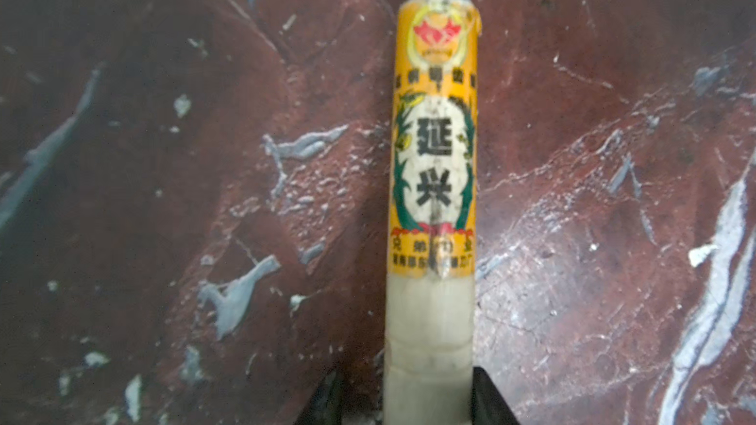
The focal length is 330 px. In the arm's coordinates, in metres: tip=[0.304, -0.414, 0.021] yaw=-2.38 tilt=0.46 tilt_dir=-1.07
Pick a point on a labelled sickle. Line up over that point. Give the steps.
Labelled sickle: pixel (434, 148)
Where the gripper would land: (405, 381)
Gap right in the picture ≈ 0.006 m
Gap up in the picture ≈ 0.061 m
Picture right, in the arm's axes = (cos(yaw), sin(yaw)) = (cos(-2.38), sin(-2.38)) = (-0.724, -0.690)
Picture up, in the arm's axes = (-sin(yaw), cos(yaw)) = (0.690, -0.724)
Move = gap right * picture right + gap up * picture up = 0.006 * (-0.724, -0.690) + 0.061 * (0.690, -0.724) = (0.038, -0.048) m
New position = tip + move = (0.304, -0.414) + (0.038, -0.048) = (0.342, -0.462) m
Distance to move = sqrt(0.038^2 + (-0.048)^2) = 0.061 m
Lined up to begin with (within 0.02 m)? 0.061 >= 0.02, so no
